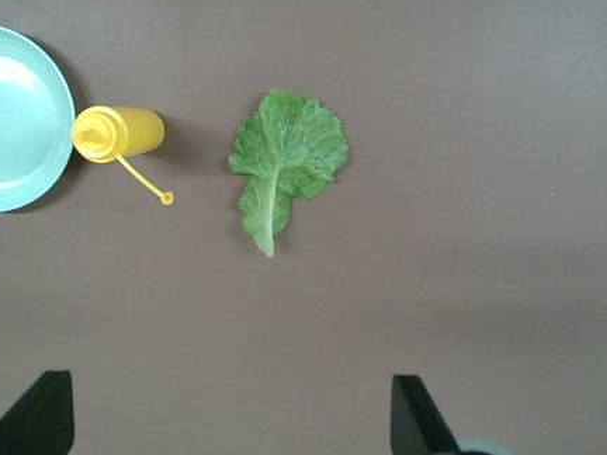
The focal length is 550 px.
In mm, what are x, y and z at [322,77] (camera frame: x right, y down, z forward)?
(20, -160, 571)

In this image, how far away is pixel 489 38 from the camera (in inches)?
22.28

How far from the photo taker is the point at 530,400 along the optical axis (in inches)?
25.73

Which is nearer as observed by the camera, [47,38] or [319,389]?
[47,38]

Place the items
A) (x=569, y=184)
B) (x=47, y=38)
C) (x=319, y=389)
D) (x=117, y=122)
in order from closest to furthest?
(x=117, y=122)
(x=47, y=38)
(x=569, y=184)
(x=319, y=389)

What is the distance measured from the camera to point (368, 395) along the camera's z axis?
64.9cm

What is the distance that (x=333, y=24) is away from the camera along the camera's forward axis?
0.559 meters

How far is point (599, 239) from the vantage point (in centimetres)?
61.4

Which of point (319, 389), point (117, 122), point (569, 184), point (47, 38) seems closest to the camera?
point (117, 122)

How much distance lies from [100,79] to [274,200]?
0.229 meters

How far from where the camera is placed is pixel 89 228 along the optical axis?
1.969ft

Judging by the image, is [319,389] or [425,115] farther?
[319,389]

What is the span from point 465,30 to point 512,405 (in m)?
0.427

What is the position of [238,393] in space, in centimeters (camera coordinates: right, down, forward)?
(-7.7, 19.4, 64.6)

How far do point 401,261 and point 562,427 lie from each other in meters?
0.276

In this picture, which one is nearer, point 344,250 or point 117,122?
point 117,122

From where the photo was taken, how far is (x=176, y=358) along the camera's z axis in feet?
2.086

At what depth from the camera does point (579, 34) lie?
0.567 meters

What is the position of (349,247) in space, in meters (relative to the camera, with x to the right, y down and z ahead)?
(0.050, 0.022, 0.612)

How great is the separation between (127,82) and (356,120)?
0.250 meters

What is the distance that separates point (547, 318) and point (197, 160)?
1.408 feet

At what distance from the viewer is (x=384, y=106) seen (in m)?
0.579

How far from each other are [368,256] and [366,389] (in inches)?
6.27
